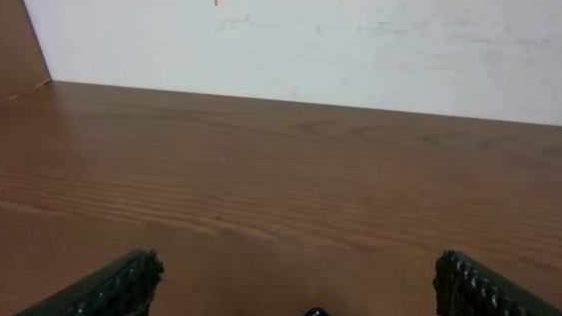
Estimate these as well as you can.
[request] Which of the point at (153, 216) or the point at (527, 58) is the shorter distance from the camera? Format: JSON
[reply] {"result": "point at (153, 216)"}
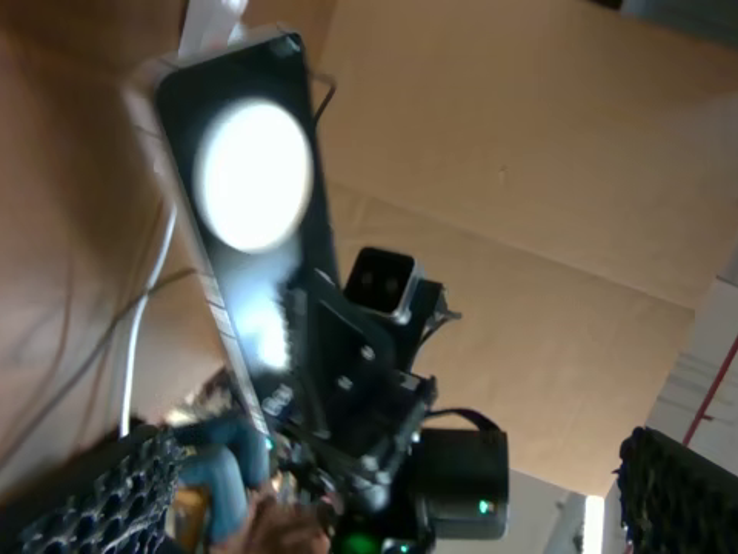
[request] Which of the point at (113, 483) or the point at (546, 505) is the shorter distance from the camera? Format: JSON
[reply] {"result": "point at (113, 483)"}
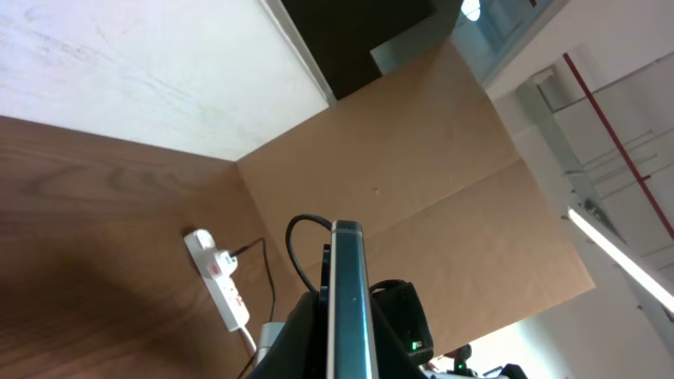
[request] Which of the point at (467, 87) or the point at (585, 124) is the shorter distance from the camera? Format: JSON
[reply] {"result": "point at (467, 87)"}
